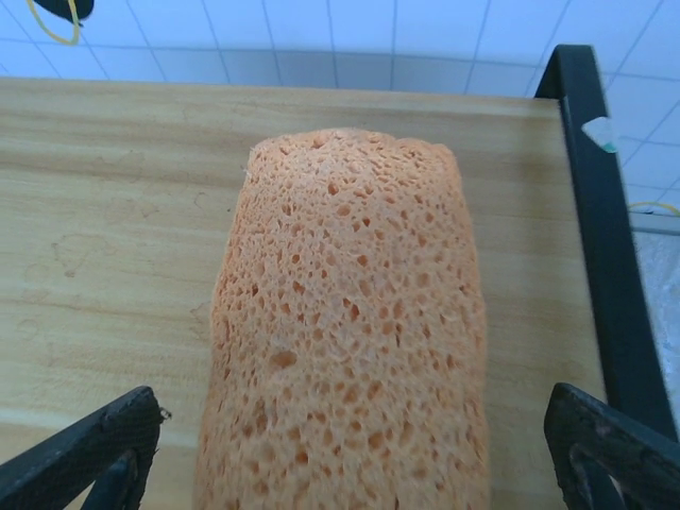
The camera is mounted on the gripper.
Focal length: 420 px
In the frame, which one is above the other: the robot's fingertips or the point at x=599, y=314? The point at x=599, y=314
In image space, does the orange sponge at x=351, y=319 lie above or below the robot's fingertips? Above
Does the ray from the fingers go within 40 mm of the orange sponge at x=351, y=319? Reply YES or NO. YES
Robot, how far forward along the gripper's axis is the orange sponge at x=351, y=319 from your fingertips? Approximately 10 mm
